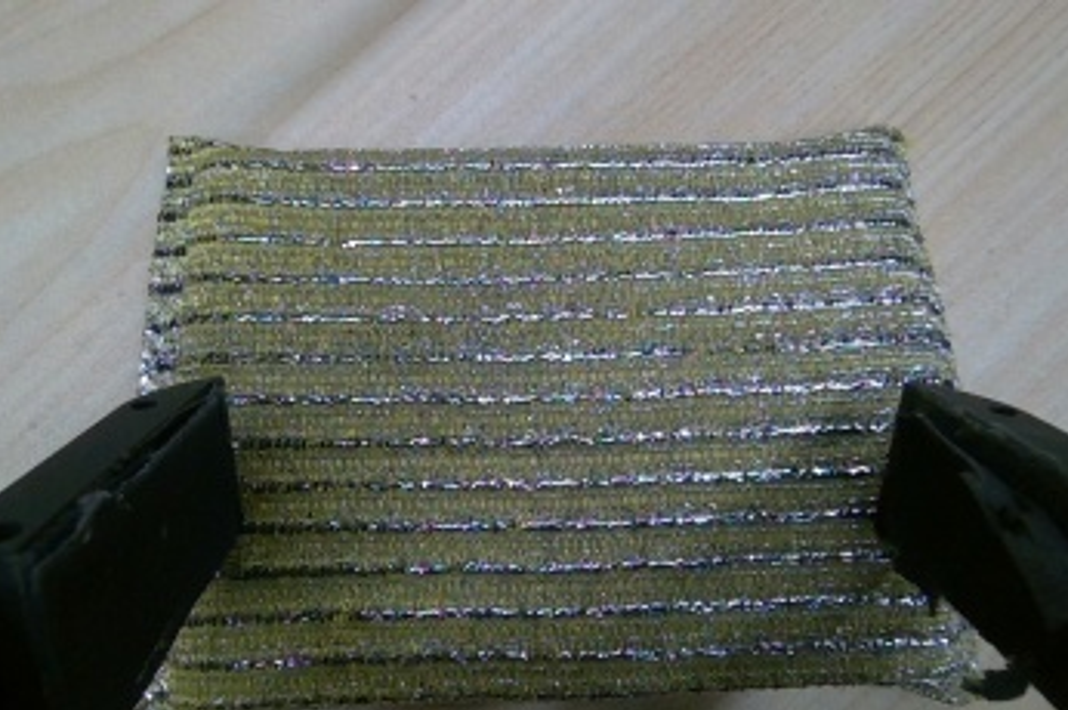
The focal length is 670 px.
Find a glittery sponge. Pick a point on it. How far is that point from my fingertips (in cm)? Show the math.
Where the fingertips would meet: pixel (557, 415), depth ~ 11.4 cm
Glittery sponge: pixel (547, 415), depth ~ 10.8 cm
Forward = object depth - fingertip depth = 10.8 - 11.4 = -0.6 cm
Right of the fingertips ~ -0.2 cm
Down from the fingertips ~ 0.0 cm
Straight-line distance = sqrt(forward**2 + right**2 + down**2) = sqrt((-0.6)**2 + (-0.2)**2 + 0.0**2) = 0.6 cm
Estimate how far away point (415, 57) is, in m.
0.124
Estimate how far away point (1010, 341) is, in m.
0.118
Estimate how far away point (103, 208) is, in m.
0.118
